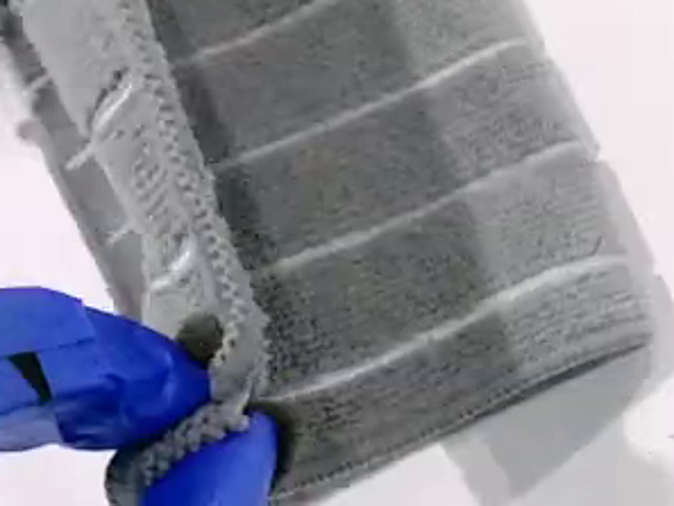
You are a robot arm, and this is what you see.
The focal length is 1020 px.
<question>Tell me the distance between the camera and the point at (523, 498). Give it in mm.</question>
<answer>230mm</answer>
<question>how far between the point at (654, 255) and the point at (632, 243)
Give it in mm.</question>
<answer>5mm</answer>
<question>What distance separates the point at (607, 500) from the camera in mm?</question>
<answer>223mm</answer>
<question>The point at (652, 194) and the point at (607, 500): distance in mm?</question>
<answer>67mm</answer>
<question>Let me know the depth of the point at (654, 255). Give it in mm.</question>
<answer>212mm</answer>
